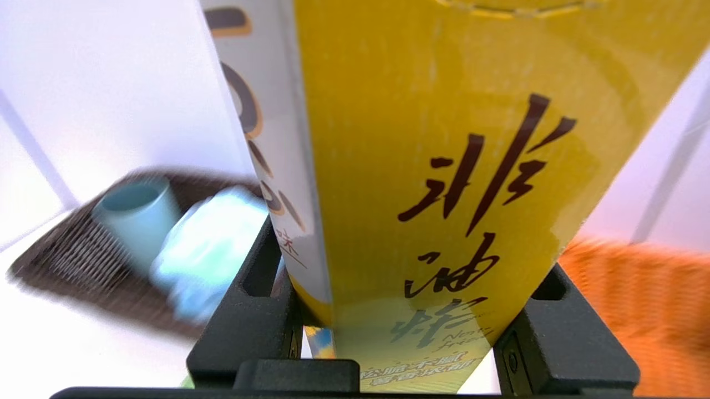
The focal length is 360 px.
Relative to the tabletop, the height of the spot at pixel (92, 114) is 18.7 centimetres.
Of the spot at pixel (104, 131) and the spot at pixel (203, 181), the spot at pixel (203, 181) is lower.
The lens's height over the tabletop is 33.4 centimetres.
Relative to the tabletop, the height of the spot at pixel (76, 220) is 8.8 centimetres.
